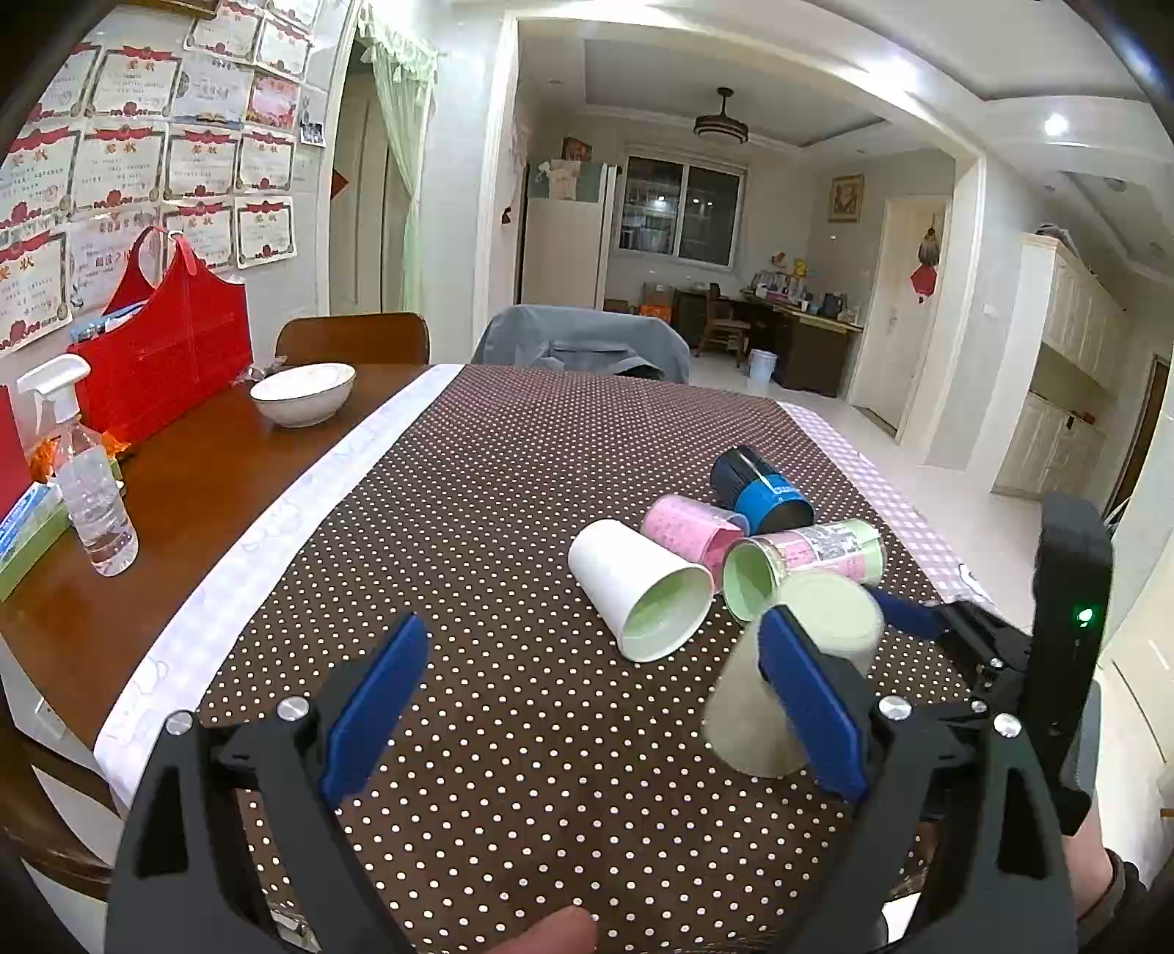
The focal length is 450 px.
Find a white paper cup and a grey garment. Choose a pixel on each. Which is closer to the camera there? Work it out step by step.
White paper cup: pixel (670, 601), depth ≈ 29.5 cm
Grey garment: pixel (544, 336), depth ≈ 101.8 cm
Depths: 29.5 < 101.8
Closer: white paper cup
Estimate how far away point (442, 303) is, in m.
2.203
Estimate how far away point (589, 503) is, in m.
0.438
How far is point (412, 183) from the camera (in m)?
1.734
